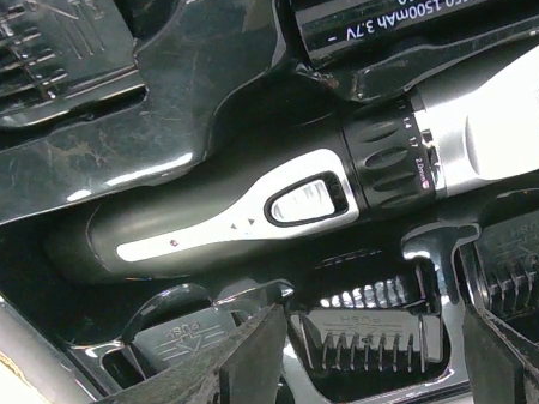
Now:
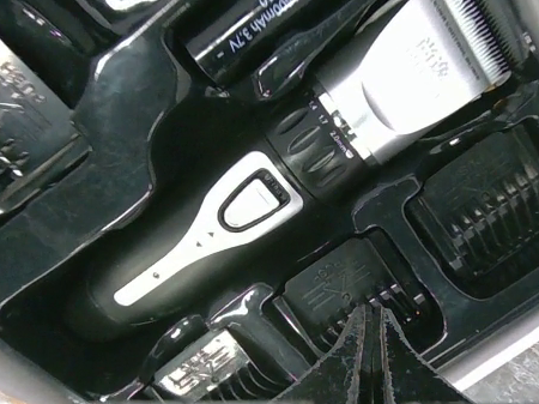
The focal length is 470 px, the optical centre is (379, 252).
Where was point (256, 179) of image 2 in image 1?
[320, 180]
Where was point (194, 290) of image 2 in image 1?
[208, 265]
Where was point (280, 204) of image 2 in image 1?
[335, 212]
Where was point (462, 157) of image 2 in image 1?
[528, 216]
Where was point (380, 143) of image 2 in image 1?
[458, 180]
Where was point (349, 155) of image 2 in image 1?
[425, 185]
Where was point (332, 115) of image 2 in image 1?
[422, 136]
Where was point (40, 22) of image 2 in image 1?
out of view
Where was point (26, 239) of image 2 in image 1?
[39, 168]
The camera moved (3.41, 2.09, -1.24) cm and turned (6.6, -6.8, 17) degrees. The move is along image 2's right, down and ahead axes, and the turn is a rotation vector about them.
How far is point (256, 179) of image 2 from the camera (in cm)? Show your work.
Same point in image 1: (320, 180)
Lens distortion: small
With the camera's turn undone = (320, 180) rotated by (-6.6, 6.8, -17) degrees = (365, 246)
Parallax in x = 365 - 256 = 109 px
Pixels from centre = 365 - 379 = -14 px
Depth = (focal length * move right - pixels from centre * move ahead) / parallax = (470 * 3.41 - (-14) * (-1.24)) / 109 = (1602.7 - 17.36) / 109 = 1585.34 / 109 = 14.5 cm
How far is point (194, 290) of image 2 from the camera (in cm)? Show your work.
Same point in image 1: (208, 265)
Lens distortion: small
With the camera's turn undone = (208, 265) rotated by (-6.6, 6.8, -17) degrees = (285, 358)
Parallax in x = 285 - 194 = 91 px
Pixels from centre = 285 - 379 = -94 px
Depth = (focal length * move right - pixels from centre * move ahead) / parallax = (470 * 3.41 - (-94) * (-1.24)) / 91 = (1602.7 - 116.56) / 91 = 1486.14 / 91 = 16.3 cm
